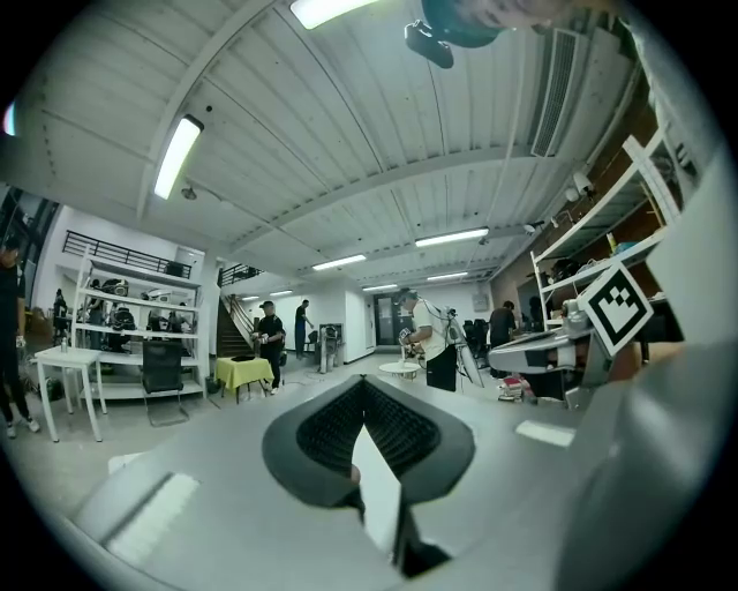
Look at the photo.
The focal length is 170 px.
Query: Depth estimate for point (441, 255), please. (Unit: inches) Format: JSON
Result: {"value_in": 172.1}
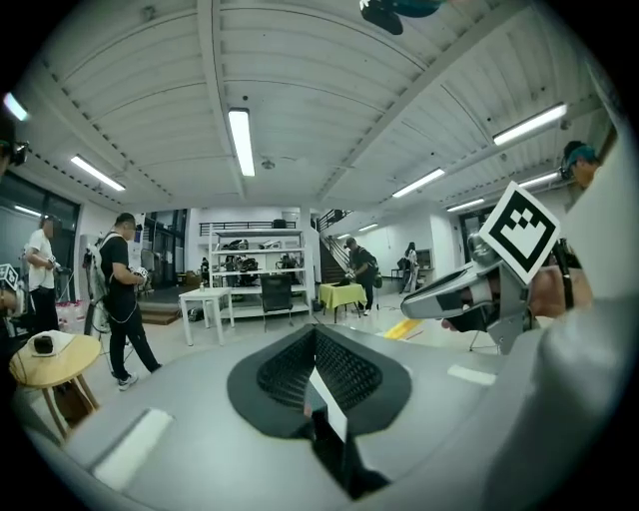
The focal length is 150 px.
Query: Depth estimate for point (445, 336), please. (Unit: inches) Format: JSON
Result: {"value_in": 62.4}
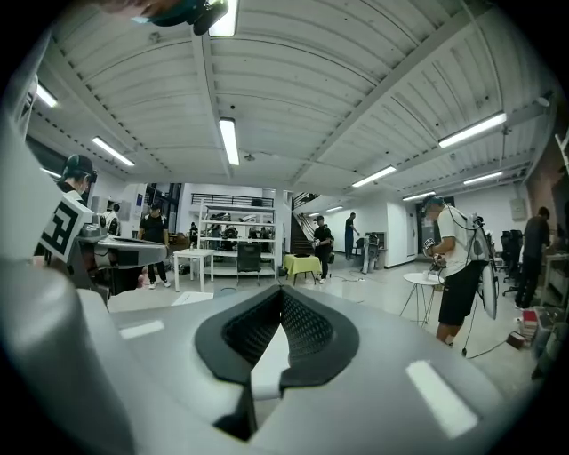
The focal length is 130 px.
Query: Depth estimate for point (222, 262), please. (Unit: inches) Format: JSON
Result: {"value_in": 151.4}
